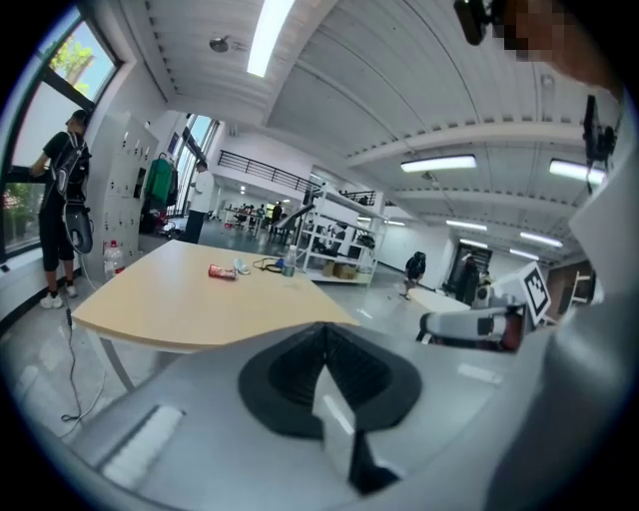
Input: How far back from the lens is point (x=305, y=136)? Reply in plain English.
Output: Roughly 2.50 m from the viewpoint.
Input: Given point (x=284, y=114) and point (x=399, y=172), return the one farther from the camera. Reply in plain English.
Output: The more distant is point (x=399, y=172).
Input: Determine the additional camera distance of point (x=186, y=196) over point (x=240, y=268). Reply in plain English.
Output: Just about 3.40 m.
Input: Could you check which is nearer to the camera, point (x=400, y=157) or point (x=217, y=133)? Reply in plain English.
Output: I'd say point (x=400, y=157).
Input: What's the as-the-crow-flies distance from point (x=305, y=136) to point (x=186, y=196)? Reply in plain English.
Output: Looks like 4.83 m.
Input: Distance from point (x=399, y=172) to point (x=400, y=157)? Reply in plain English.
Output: I'd say 0.61 m.
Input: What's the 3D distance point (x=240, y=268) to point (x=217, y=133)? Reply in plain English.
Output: Close to 7.15 m.
